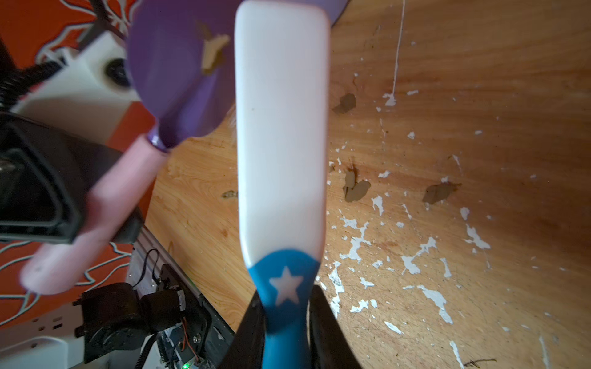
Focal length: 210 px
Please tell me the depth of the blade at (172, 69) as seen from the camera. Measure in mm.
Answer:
100
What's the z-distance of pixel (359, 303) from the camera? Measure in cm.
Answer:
21.7
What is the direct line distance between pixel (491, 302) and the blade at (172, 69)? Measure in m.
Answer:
0.261
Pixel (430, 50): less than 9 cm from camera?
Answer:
no
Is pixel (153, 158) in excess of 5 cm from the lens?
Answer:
yes
